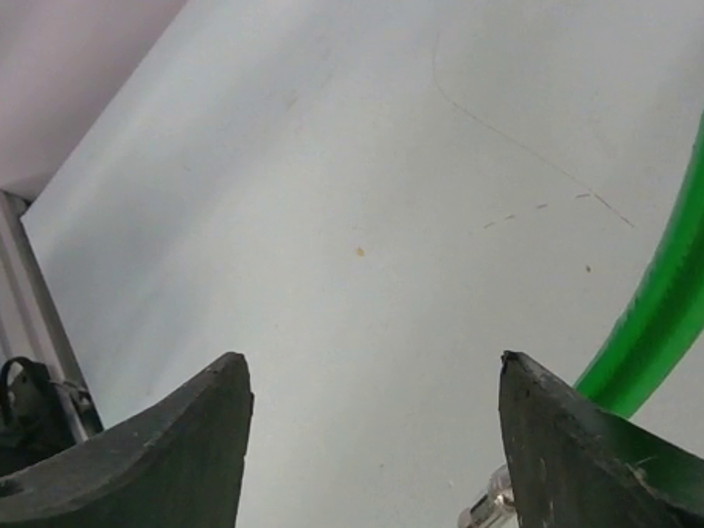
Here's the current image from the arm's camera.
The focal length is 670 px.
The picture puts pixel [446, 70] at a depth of 36.7 centimeters.
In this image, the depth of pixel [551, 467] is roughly 10.1 centimeters.
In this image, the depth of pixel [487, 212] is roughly 32.6 centimeters.
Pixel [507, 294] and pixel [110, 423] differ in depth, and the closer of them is pixel [507, 294].
